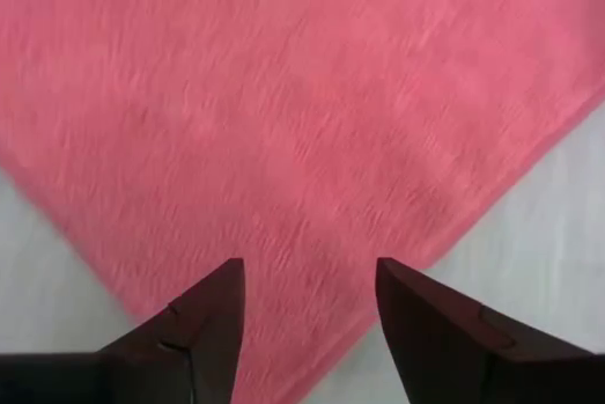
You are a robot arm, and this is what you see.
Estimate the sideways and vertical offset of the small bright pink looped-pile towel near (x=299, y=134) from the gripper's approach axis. Left by 0.2 cm and up by 3.2 cm.
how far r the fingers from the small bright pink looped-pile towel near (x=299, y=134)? Roughly 5.9 cm.
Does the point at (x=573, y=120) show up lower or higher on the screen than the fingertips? Higher.
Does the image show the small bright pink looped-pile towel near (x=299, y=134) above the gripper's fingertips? Yes.
